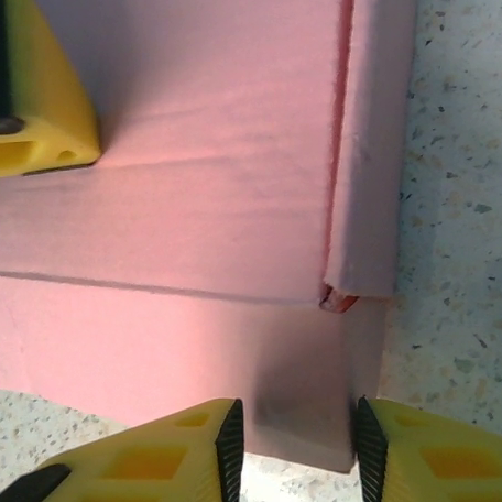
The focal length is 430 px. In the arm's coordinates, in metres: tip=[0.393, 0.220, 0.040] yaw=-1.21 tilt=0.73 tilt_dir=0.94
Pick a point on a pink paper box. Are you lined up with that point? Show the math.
Pink paper box: pixel (149, 283)
Going straight down, the gripper lands at: (299, 419)
Gap right in the image: about -0.036 m
Gap up in the image: about 0.031 m
Image right, in the arm's axes = (cos(yaw), sin(yaw)) = (cos(-1.21), sin(-1.21)) = (0.353, -0.936)
Image up, in the arm's axes = (-sin(yaw), cos(yaw)) = (0.936, 0.353)
Move = gap right * image right + gap up * image up = -0.036 * (0.353, -0.936) + 0.031 * (0.936, 0.353) = (0.016, 0.045) m
Target = tip + move = (0.393, 0.220) + (0.016, 0.045) = (0.409, 0.265) m
Distance to move = sqrt(0.016^2 + 0.045^2) = 0.048 m
Lined up (within 0.02 m)? 0.048 >= 0.02, so no
